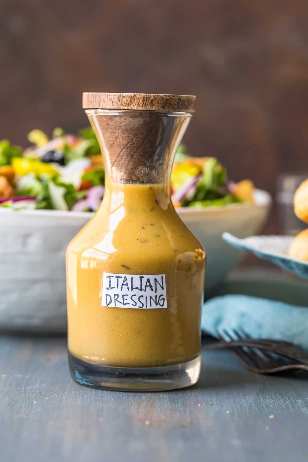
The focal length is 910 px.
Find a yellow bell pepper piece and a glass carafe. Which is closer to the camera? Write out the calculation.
Yellow bell pepper piece: pixel (32, 167), depth: about 64.1 cm
Glass carafe: pixel (135, 255), depth: about 47.1 cm
Comparison: 47.1 < 64.1
Closer: glass carafe
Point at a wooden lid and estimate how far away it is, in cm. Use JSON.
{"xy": [138, 102], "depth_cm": 46.1}
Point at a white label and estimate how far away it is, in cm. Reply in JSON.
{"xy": [134, 290], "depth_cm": 47.1}
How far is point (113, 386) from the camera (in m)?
0.48
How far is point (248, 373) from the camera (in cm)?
53.0
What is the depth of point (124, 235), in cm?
47.6
